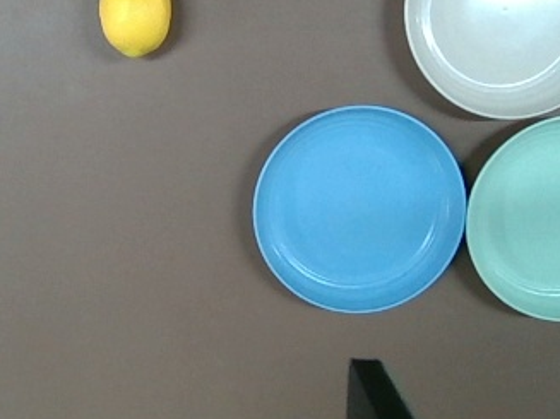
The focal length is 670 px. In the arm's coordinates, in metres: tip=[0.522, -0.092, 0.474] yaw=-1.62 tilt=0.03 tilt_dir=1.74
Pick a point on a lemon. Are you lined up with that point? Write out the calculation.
Lemon: pixel (137, 9)
Where the gripper would land: (202, 157)
Gap right in the picture ≈ -0.050 m
Gap up in the picture ≈ 0.136 m
Picture right, in the arm's axes = (cos(yaw), sin(yaw)) = (cos(-1.62), sin(-1.62)) = (-0.049, -0.999)
Picture up, in the arm's axes = (-sin(yaw), cos(yaw)) = (0.999, -0.049)
Move = gap right × picture right + gap up × picture up = -0.050 × (-0.049, -0.999) + 0.136 × (0.999, -0.049) = (0.138, 0.043) m
Goal = tip + move = (0.522, -0.092) + (0.138, 0.043) = (0.660, -0.049) m
Distance to move = √(0.138² + 0.043²) = 0.145 m
Lined up (within 0.02 m)? 0.145 ≥ 0.02, so no
